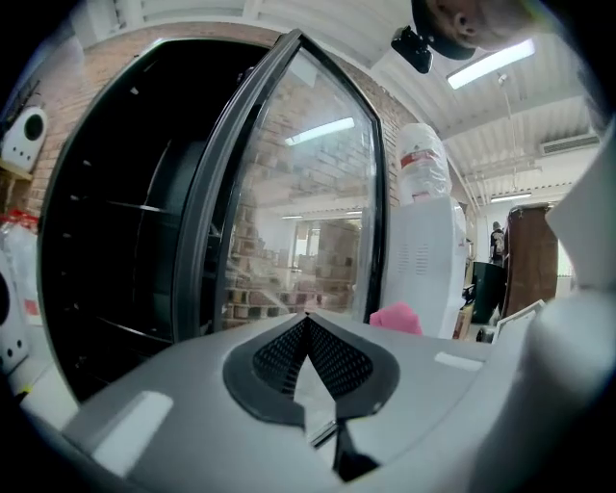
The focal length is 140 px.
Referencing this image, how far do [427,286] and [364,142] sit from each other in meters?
0.52

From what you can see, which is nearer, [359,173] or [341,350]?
[341,350]

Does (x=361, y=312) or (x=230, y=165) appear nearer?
(x=230, y=165)

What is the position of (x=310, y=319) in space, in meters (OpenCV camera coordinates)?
(0.002, 0.055, 0.098)

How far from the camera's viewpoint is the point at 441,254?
1.333 feet

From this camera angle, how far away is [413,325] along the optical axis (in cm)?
13.6

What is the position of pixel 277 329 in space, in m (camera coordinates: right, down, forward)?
(-0.018, 0.052, 0.079)

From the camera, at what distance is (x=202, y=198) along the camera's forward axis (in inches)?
3.54

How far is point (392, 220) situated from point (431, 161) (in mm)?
330

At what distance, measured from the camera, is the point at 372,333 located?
0.07 metres

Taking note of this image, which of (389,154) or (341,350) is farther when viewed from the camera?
(389,154)

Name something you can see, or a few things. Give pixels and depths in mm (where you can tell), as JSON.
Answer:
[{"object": "cloth", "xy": [397, 318], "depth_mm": 153}, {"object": "white water dispenser", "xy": [418, 250]}]

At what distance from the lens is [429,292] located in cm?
42.2

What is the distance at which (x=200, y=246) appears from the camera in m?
0.09

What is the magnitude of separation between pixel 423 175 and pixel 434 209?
0.18 meters

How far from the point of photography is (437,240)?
0.42 meters

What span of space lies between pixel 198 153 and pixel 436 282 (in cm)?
93.9

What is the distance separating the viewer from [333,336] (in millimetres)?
73
